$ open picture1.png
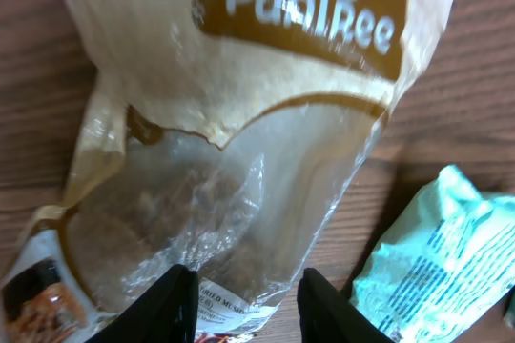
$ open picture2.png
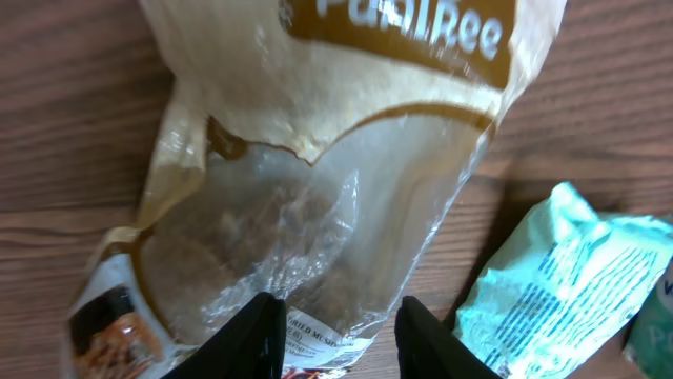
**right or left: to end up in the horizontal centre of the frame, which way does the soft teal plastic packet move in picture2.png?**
Left

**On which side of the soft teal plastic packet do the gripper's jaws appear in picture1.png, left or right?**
Left

